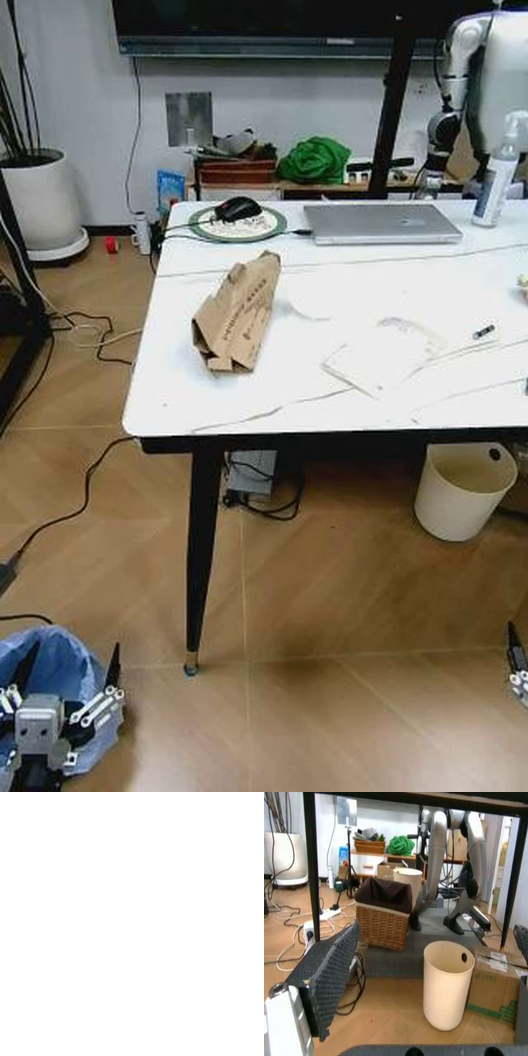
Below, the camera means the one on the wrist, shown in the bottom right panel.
Q1. Quick check: the cream bucket @ (447, 983) wider than 440 millimeters?
A) Yes
B) No
A1. B

Q2. Looking at this photo, what's the depth of the cream bucket @ (447, 983)?
A) 704 millimeters
B) 366 millimeters
A2. A

